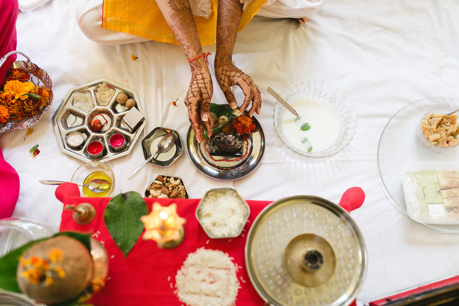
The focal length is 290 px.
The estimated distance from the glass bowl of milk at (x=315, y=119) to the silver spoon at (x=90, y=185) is 57.6cm.
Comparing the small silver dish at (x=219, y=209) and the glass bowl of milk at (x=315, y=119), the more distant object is the glass bowl of milk.
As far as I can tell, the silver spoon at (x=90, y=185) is 71.2cm from the camera.
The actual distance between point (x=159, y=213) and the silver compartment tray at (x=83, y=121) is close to 44.0cm.
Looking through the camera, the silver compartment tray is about 76.5cm away.
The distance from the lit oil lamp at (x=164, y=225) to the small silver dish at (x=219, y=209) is 10.6cm.
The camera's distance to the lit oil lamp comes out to 45.7cm.
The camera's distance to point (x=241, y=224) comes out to 50.8cm.
